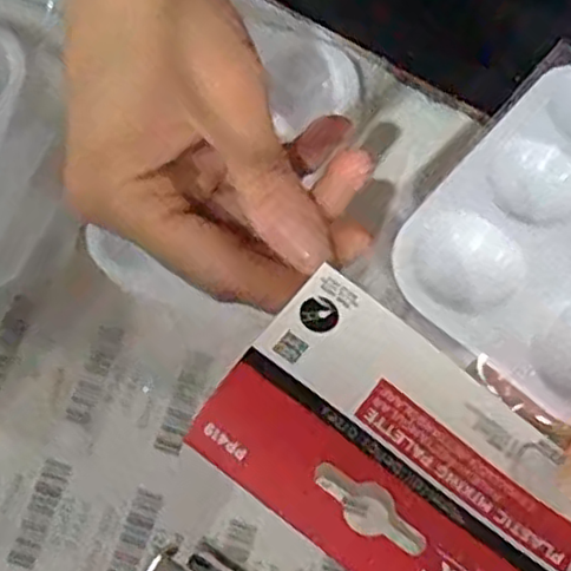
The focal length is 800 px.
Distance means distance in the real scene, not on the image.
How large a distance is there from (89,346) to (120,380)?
0.064 feet

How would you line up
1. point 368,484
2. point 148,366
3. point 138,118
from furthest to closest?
1. point 148,366
2. point 138,118
3. point 368,484

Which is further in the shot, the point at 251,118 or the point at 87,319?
the point at 87,319

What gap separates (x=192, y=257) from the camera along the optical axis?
238 millimetres

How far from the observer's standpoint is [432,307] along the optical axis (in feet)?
0.756

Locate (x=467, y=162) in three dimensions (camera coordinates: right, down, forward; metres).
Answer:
(0.058, -0.039, 0.253)

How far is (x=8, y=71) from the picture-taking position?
1.083 feet

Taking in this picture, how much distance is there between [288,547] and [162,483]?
0.058 m

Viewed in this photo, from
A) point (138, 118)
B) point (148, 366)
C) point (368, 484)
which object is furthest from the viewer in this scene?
point (148, 366)

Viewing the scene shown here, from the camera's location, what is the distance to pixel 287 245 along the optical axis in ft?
0.773

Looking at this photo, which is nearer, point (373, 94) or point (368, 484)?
point (368, 484)

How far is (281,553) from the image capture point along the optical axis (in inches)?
12.38

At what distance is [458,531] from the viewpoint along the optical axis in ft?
0.647

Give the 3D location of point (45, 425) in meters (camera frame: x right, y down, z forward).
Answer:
(-0.099, 0.058, 0.336)

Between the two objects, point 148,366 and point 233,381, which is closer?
point 233,381

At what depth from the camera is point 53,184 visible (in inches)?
13.12

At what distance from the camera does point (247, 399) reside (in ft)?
0.685

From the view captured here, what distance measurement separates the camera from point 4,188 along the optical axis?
0.322 m

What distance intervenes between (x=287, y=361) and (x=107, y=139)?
77mm

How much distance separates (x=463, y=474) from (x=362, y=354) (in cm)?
4.2

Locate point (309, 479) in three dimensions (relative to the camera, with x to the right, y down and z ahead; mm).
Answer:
(6, 49, 201)

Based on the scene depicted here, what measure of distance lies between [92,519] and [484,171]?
0.204m

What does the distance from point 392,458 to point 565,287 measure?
0.079 metres
